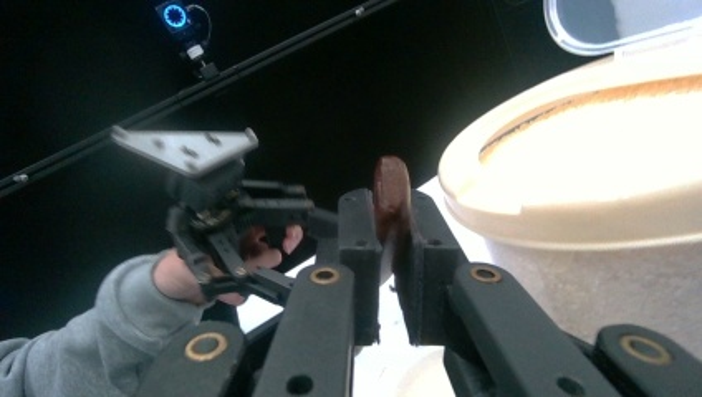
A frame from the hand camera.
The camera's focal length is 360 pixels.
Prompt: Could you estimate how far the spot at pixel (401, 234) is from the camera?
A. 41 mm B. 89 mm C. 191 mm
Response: B.

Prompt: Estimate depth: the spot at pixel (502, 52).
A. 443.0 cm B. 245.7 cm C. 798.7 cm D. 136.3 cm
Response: D.

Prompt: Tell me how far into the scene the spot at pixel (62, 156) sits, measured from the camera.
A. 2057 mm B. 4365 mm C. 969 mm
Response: C.

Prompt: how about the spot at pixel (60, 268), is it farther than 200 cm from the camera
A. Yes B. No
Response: B.

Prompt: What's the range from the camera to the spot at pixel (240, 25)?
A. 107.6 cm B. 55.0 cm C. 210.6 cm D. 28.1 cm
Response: A.

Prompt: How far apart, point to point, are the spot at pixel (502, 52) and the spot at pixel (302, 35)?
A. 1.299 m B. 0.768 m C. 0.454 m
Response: B.

